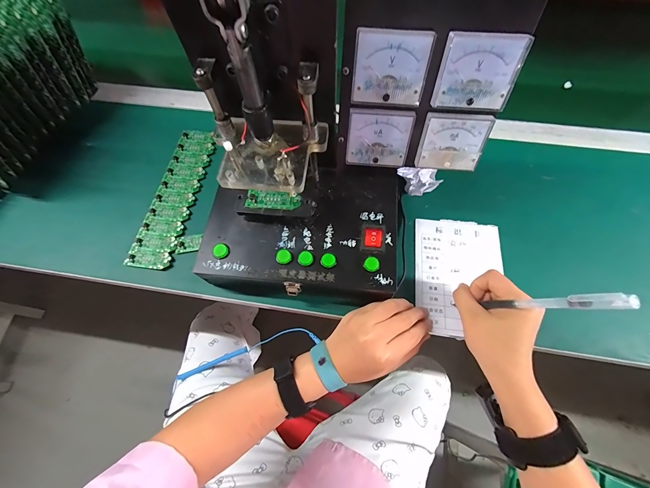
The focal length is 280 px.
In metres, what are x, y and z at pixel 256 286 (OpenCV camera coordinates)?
(-0.083, 0.051, 0.336)

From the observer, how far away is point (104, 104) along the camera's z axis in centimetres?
43.7

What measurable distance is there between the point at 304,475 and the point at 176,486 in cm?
19.8

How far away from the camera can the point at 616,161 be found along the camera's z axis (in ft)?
1.286

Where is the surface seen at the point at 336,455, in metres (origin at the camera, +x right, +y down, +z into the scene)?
(0.018, 0.320, 0.423)

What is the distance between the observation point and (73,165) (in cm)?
41.0

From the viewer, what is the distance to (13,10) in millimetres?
348

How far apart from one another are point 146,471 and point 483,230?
0.444 meters

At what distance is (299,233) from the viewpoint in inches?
12.36

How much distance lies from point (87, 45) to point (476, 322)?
774mm

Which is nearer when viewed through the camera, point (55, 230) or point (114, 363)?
point (55, 230)

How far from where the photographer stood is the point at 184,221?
0.380m

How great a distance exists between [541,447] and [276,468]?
346 millimetres

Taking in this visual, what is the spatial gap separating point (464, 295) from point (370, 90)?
0.229 m

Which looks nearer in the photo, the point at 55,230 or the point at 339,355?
the point at 339,355

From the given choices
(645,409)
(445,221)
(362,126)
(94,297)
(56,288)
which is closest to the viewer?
(362,126)

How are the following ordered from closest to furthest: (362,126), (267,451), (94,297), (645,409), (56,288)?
(362,126), (267,451), (645,409), (56,288), (94,297)

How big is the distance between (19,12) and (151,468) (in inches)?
21.64

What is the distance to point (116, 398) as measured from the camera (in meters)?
0.934

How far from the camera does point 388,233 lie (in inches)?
12.26

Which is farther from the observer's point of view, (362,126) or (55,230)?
(55,230)

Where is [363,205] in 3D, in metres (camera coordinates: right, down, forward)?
(0.045, -0.046, 0.327)

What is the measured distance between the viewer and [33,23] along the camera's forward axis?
356mm
